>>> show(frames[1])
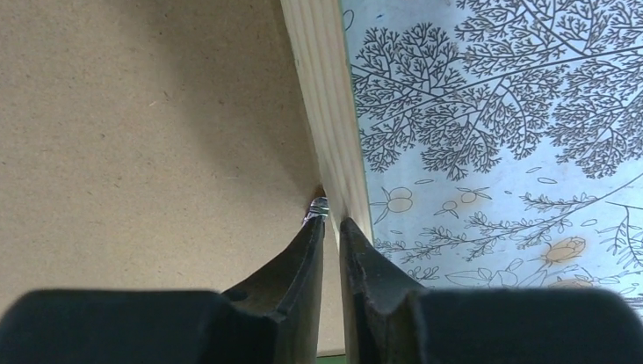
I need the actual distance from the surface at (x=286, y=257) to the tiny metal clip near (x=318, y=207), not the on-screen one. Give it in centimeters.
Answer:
6.0
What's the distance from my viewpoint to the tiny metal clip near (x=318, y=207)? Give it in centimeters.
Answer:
15.9
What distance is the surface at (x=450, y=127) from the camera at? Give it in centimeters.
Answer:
14.3
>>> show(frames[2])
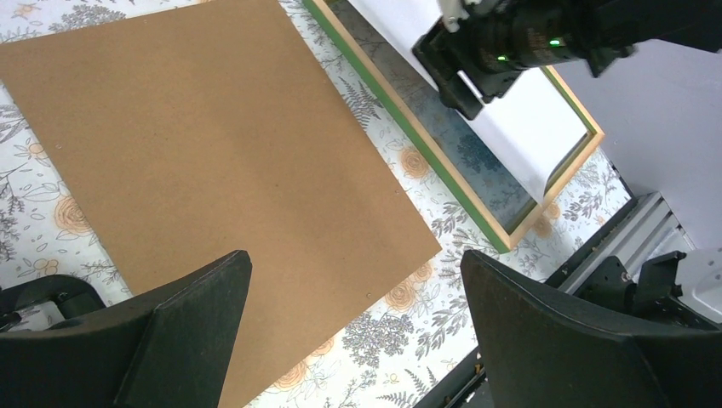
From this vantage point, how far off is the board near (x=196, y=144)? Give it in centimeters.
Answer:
38.5
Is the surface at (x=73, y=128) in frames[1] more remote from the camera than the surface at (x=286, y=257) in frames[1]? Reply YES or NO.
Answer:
YES
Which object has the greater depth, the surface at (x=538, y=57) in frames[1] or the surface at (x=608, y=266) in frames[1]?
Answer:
surface at (x=608, y=266) in frames[1]
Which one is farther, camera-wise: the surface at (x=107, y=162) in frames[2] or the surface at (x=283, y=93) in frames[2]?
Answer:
surface at (x=283, y=93) in frames[2]
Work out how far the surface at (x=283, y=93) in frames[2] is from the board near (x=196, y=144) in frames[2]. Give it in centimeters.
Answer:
12.1
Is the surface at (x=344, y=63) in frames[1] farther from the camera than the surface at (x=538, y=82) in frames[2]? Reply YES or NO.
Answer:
NO
